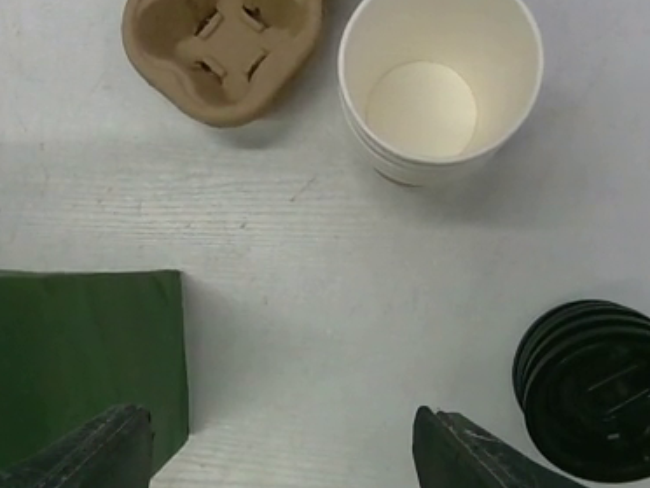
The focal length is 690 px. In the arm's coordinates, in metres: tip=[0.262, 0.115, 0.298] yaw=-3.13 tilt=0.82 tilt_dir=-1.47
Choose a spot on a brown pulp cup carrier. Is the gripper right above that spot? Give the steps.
Brown pulp cup carrier: at (224, 16)
Spot straight below the gripper: (323, 292)
Gap right in the image ≈ -0.063 m
Gap up in the image ≈ 0.176 m
Image right, in the arm's axes = (cos(yaw), sin(yaw)) = (cos(-3.13), sin(-3.13)) = (-1.000, -0.012)
Image up, in the arm's axes = (-sin(yaw), cos(yaw)) = (0.012, -1.000)
Move = gap right × image right + gap up × image up = -0.063 × (-1.000, -0.012) + 0.176 × (0.012, -1.000) = (0.065, -0.175) m
Goal = tip + move = (0.262, 0.115) + (0.065, -0.175) = (0.327, -0.060) m
Length of the move = √(0.065² + (-0.175)²) = 0.187 m
Lined up (within 0.02 m)? 0.187 ≥ 0.02, so no
